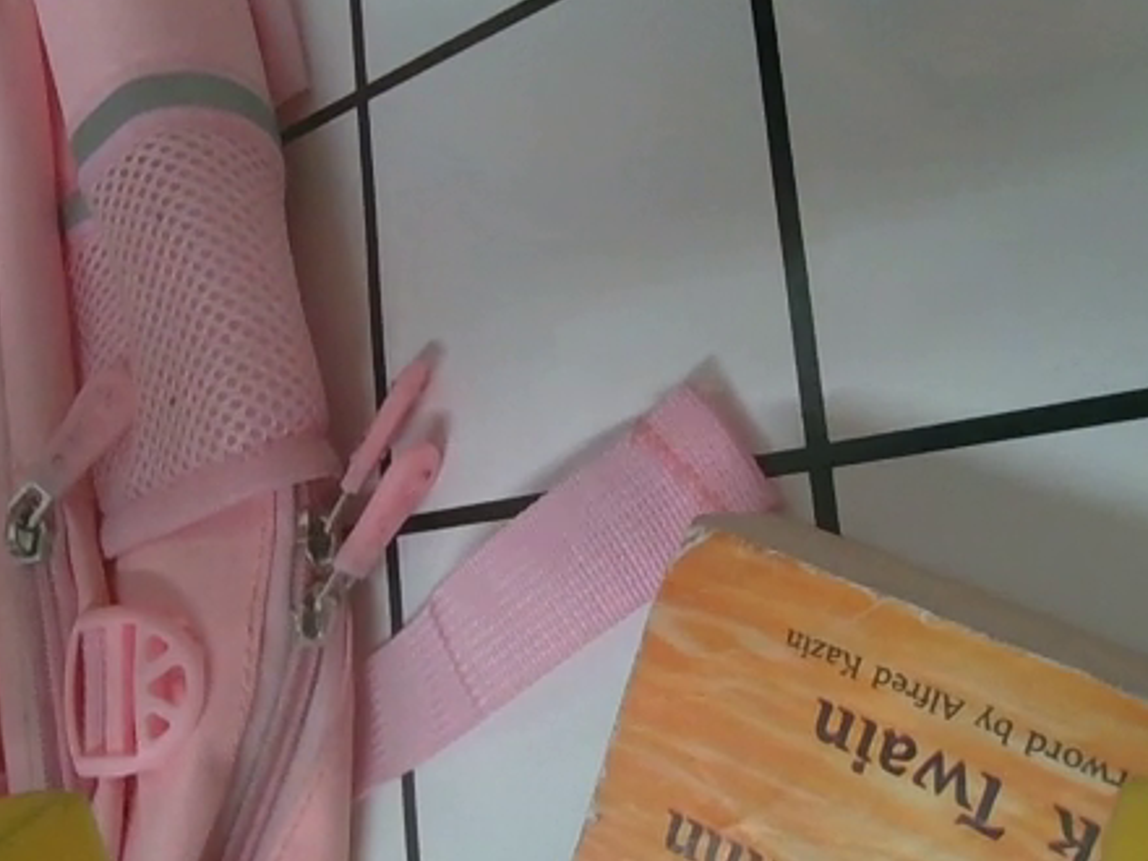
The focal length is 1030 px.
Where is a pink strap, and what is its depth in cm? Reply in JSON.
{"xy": [528, 580], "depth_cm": 20.0}
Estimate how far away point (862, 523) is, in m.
0.161
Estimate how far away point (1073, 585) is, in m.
0.142
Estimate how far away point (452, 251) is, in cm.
21.7
